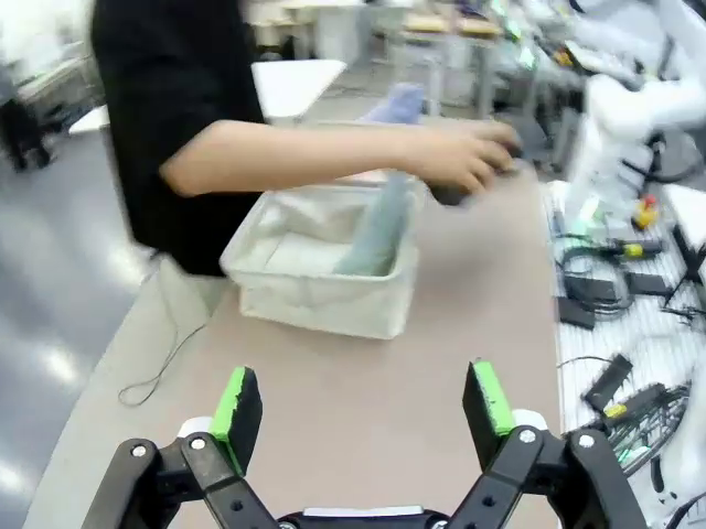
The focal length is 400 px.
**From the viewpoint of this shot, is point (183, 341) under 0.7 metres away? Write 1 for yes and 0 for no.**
0

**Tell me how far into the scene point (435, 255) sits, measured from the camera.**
~0.753 metres

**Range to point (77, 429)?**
~1.374 metres

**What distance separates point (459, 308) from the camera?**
~0.665 metres

